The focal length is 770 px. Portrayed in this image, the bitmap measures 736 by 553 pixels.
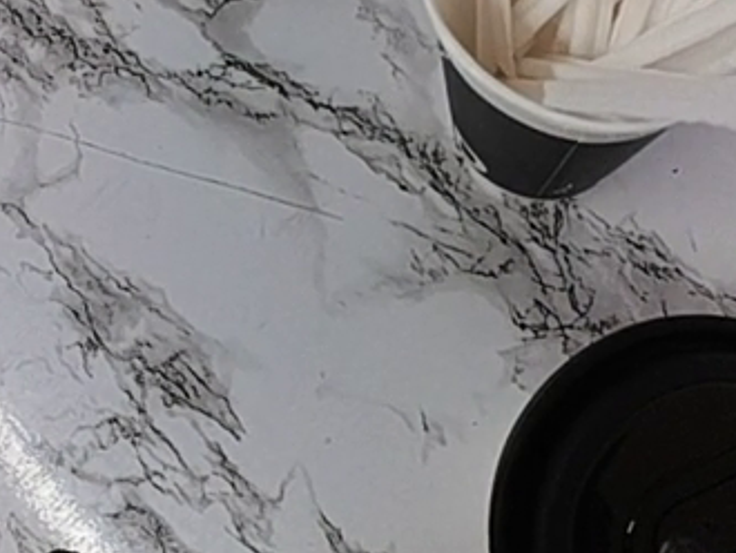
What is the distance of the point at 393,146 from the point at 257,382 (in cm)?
10.0

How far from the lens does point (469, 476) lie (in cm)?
26.2

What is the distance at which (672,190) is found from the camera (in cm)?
27.4

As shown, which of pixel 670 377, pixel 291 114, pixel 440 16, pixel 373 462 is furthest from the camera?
pixel 291 114

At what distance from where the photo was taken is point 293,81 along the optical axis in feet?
0.956

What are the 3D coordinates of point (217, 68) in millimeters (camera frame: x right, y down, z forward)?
(-60, -82, 295)

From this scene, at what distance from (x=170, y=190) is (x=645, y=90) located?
0.644 ft

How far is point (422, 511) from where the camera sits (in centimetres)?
26.1

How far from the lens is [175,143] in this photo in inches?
11.43

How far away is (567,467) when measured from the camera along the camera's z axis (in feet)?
0.492

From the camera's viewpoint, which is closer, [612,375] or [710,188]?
[612,375]

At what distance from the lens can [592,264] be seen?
0.891 feet

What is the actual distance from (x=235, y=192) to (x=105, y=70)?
81mm

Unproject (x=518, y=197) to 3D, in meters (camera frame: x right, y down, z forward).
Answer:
(0.055, -0.029, 0.277)

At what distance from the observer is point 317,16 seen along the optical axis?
296 mm

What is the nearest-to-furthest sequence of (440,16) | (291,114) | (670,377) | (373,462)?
(670,377)
(440,16)
(373,462)
(291,114)

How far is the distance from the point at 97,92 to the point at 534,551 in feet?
0.804

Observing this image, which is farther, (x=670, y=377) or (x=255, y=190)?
(x=255, y=190)

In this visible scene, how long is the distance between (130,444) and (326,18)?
182 mm

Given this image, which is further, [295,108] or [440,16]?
[295,108]

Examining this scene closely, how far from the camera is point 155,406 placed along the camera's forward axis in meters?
0.273

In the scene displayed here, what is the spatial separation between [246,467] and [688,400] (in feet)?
0.552

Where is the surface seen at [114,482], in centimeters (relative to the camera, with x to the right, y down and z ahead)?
(-9.3, 7.8, 26.9)
